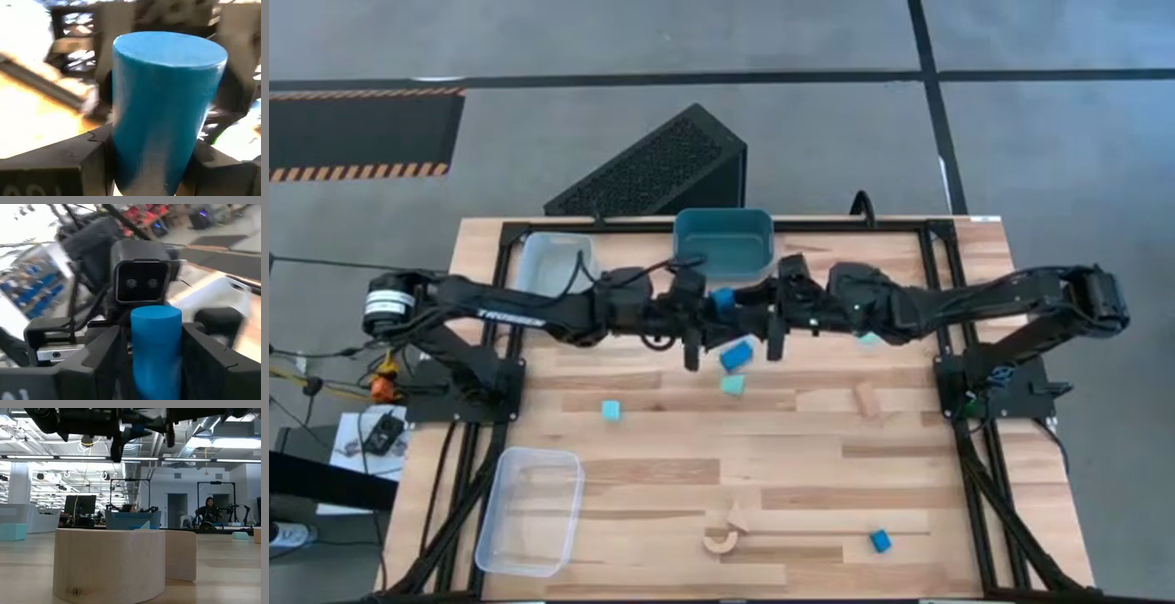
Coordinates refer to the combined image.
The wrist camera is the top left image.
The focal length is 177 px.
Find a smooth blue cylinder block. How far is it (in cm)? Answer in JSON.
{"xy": [166, 103], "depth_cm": 5.2}
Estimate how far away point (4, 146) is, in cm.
33.3
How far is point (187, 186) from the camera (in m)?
0.068
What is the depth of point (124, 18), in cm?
11.4
